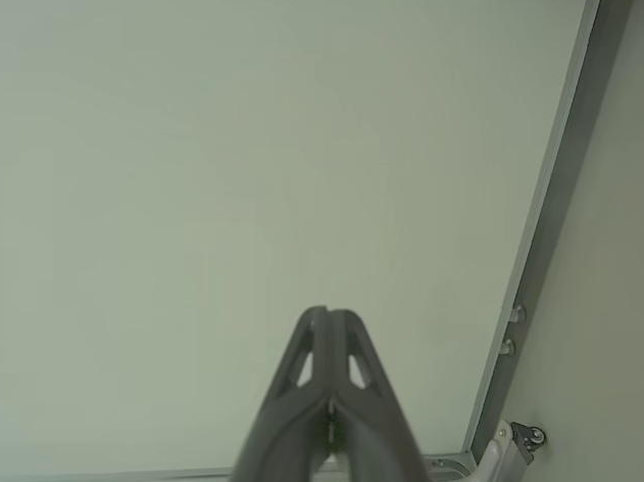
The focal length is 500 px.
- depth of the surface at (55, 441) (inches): 38.5
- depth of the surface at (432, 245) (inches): 33.5
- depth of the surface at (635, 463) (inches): 26.9
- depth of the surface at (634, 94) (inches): 27.8
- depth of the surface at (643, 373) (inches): 26.5
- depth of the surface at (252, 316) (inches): 34.9
